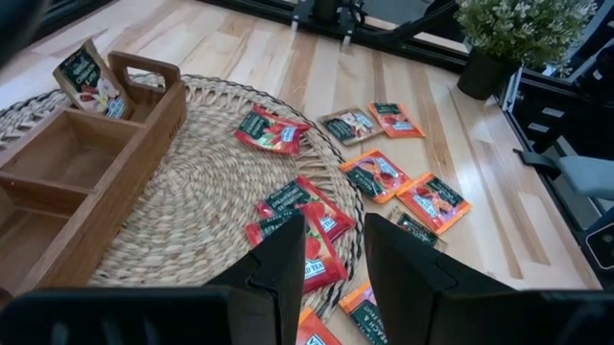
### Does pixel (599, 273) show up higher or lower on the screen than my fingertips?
Pixel (599, 273) is lower in the picture.

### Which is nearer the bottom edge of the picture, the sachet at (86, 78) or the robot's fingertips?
The robot's fingertips are closer to the bottom edge than the sachet at (86, 78).

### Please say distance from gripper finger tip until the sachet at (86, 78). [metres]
The fingertips are 0.283 m from the sachet at (86, 78).

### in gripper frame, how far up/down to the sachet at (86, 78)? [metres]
The up/down offset of the sachet at (86, 78) from the tool axis, in gripper coordinates, is 0.044 m up.

